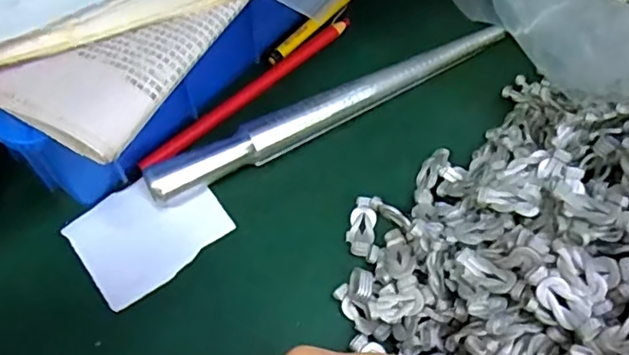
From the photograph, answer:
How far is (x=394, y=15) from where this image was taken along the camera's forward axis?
0.406 meters

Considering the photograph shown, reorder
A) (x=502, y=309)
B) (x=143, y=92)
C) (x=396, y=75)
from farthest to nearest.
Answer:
(x=396, y=75) → (x=502, y=309) → (x=143, y=92)

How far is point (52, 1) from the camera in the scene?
10.08 inches

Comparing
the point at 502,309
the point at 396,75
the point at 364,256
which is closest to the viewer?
the point at 502,309

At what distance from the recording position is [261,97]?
36.3 centimetres

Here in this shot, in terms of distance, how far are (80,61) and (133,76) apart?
2.6 cm

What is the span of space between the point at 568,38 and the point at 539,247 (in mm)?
118

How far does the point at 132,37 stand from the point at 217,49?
78mm

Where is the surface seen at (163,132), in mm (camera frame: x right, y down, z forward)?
(-85, -25, 327)

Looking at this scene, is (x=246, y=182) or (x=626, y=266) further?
(x=246, y=182)

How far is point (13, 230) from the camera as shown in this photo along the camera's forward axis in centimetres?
31.0

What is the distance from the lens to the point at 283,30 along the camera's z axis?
14.58 inches

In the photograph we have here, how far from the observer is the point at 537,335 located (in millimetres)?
251

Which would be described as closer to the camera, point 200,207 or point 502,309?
point 502,309

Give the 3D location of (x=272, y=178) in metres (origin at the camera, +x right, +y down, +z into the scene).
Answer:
(-0.024, 0.001, 0.334)

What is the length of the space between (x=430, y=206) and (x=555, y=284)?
0.282ft

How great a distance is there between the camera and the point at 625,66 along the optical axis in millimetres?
288

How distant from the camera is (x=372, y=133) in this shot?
356 millimetres

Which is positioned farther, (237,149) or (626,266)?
(237,149)

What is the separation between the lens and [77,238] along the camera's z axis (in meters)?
0.309

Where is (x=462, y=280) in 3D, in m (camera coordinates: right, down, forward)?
(0.068, 0.047, 0.269)

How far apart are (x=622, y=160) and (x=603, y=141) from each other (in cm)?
2.0

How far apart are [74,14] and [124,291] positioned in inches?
5.37
